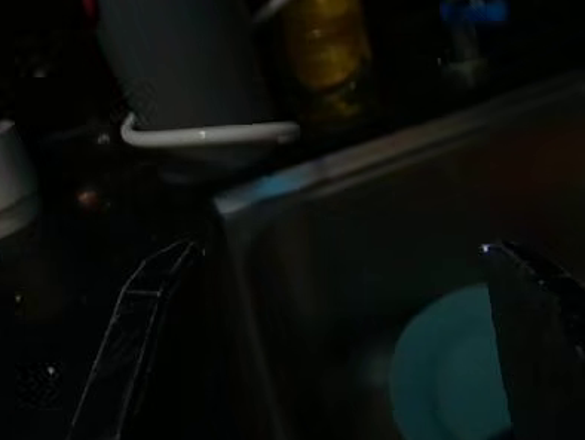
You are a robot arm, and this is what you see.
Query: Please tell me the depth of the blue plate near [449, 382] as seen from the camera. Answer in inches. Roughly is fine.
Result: That's 18 in.
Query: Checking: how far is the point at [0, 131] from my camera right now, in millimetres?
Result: Around 482 mm.
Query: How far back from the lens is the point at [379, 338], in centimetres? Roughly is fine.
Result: It's about 52 cm away.
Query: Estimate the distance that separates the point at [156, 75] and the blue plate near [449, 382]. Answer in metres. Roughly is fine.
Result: Somewhere around 0.32 m.
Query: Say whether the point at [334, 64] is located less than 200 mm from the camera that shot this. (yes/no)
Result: no
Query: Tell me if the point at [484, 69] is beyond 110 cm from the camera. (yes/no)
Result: no
